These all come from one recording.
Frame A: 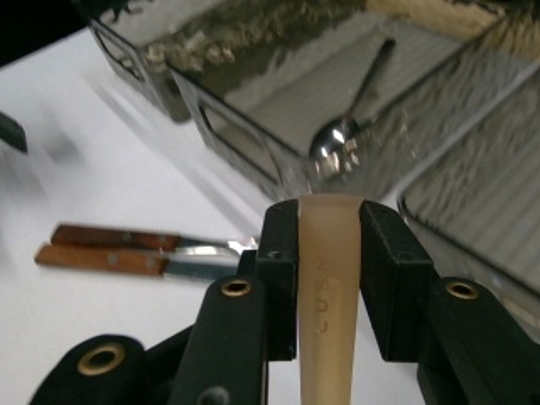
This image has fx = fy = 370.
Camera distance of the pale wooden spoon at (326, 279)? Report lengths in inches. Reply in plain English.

The range from the camera to the pale wooden spoon at (326, 279) is 3.2 inches.

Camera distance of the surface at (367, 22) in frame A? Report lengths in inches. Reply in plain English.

The surface at (367, 22) in frame A appears at a camera distance of 14.3 inches.

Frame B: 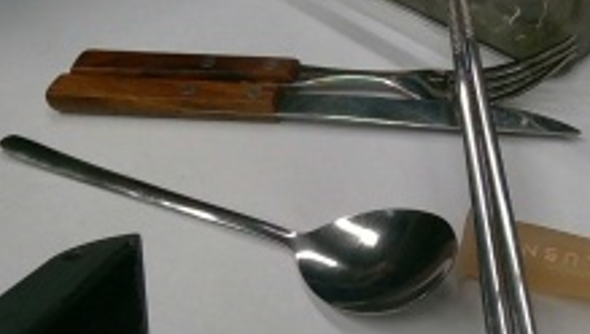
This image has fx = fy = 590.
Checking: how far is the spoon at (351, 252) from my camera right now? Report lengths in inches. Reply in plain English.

The image puts the spoon at (351, 252) at a depth of 6.2 inches.

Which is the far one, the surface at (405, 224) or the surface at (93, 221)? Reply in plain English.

Of the surface at (405, 224) and the surface at (93, 221), the more distant from the viewpoint is the surface at (93, 221).

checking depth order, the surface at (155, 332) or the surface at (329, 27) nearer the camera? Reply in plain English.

Checking the surface at (155, 332) against the surface at (329, 27), the one with less depth is the surface at (155, 332).

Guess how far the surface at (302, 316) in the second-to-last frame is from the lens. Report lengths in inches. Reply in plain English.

The surface at (302, 316) in the second-to-last frame has a depth from the camera of 3.3 inches.

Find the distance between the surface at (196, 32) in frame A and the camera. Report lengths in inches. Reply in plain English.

The surface at (196, 32) in frame A is at a depth of 11.6 inches.

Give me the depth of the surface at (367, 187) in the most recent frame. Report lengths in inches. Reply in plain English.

Along the camera's viewing axis, the surface at (367, 187) in the most recent frame is 7.6 inches out.

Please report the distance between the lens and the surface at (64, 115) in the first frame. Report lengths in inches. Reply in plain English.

From the lens, the surface at (64, 115) in the first frame is about 15.1 inches away.

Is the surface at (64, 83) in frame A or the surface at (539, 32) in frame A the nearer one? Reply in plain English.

Between the surface at (64, 83) in frame A and the surface at (539, 32) in frame A, the lens is nearest to the surface at (539, 32) in frame A.

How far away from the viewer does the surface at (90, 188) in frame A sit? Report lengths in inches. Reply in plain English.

The depth at the surface at (90, 188) in frame A is 12.1 inches.

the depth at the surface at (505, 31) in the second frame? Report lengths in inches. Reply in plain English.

Relative to the camera, the surface at (505, 31) in the second frame sits at a depth of 8.8 inches.

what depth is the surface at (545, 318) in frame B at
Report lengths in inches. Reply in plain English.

The camera sees the surface at (545, 318) in frame B at a depth of 5.8 inches.

